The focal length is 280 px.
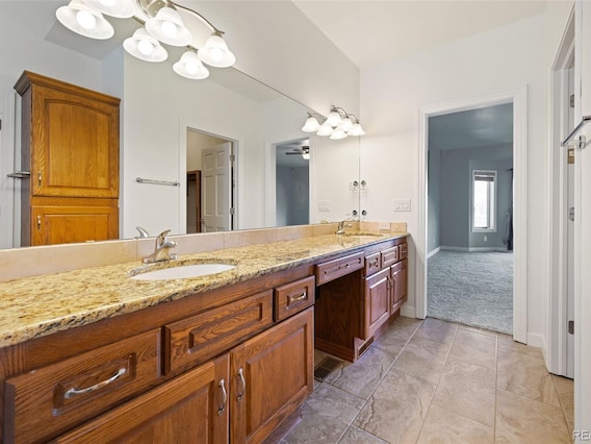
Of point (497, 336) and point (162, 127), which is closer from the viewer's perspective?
point (162, 127)

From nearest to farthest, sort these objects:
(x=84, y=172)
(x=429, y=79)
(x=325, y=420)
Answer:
(x=84, y=172) < (x=325, y=420) < (x=429, y=79)

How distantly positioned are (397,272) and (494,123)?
3954 millimetres

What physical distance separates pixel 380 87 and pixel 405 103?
13.4 inches

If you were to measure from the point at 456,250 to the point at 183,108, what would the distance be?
6.98 m

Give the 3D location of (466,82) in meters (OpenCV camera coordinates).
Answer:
(1.49, -1.21, 2.39)

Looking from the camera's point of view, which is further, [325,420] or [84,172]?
[325,420]

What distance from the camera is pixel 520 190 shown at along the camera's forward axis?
212 centimetres

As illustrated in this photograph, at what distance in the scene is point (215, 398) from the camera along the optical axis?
0.89 metres

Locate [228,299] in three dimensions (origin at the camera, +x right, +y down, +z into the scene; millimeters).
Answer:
(-216, 252, 927)

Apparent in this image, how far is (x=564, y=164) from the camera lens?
5.38 ft

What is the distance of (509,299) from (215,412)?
3.39m

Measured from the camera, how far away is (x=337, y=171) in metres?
2.73

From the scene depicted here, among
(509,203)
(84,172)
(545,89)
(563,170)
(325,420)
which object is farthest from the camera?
(509,203)

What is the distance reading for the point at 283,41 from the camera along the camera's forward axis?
2038 millimetres

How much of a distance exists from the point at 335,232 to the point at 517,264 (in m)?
1.48

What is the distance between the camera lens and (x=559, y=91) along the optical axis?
1729 mm

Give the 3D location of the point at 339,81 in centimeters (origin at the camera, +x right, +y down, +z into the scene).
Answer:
(42, -132, 265)

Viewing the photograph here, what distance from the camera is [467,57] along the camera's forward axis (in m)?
2.38

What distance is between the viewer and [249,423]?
3.33 feet

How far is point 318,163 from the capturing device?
2.56 m

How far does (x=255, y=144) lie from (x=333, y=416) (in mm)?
1658
